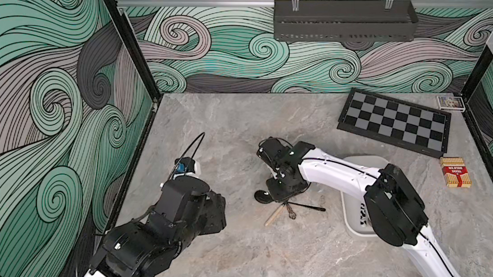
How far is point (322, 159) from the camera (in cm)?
68.7
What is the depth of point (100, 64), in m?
0.941
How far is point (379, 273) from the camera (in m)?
0.830
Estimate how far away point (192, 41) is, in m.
1.104
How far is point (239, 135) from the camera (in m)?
1.120
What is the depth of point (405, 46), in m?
1.126
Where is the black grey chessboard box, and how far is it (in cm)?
(376, 116), 112.0 cm
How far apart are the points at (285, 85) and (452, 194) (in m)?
0.679
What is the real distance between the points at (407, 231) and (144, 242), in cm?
43.4
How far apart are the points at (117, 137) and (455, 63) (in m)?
1.176
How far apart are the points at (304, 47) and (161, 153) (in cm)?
59.4
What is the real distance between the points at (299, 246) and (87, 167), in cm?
61.1
